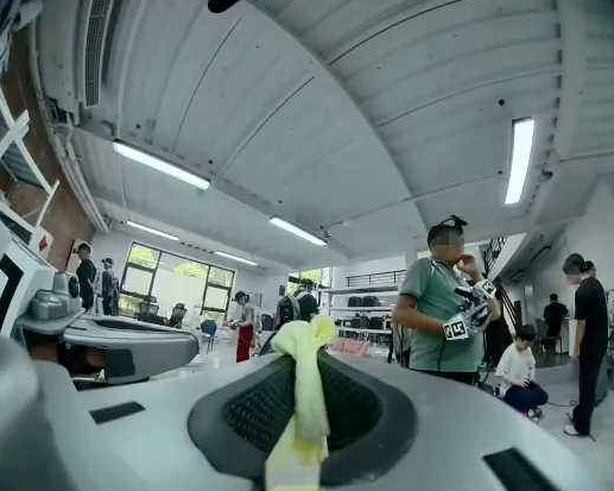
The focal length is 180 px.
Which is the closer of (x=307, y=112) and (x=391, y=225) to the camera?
(x=307, y=112)

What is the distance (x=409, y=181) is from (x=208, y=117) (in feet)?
8.399

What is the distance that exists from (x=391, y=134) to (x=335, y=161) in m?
0.709

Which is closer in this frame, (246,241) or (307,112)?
(307,112)

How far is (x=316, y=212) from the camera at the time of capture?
317.6 centimetres

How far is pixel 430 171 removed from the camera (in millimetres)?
2002

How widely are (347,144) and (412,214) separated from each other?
160.9 centimetres

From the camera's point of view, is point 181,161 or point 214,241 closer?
point 181,161

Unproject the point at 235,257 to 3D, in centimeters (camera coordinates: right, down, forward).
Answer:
(-202.9, 32.0, 490.7)

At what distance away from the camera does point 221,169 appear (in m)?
2.311

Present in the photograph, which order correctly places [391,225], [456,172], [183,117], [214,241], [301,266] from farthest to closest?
[301,266]
[214,241]
[391,225]
[456,172]
[183,117]

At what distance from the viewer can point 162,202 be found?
118.94 inches

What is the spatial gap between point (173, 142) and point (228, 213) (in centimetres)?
166.0

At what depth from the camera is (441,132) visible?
1488 millimetres

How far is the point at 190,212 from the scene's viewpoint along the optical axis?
3334 millimetres

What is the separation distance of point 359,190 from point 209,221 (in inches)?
122.59

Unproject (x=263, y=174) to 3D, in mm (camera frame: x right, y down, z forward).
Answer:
(-605, -996, 2402)

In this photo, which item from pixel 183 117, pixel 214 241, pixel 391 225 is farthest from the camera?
pixel 214 241

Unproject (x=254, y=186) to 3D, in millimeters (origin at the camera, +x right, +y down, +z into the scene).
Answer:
(-790, -913, 2643)

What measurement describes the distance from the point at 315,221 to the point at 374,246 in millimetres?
1724

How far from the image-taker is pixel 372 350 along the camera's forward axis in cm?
325.3

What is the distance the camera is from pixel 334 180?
2.414 meters

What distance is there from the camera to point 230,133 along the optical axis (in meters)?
1.800
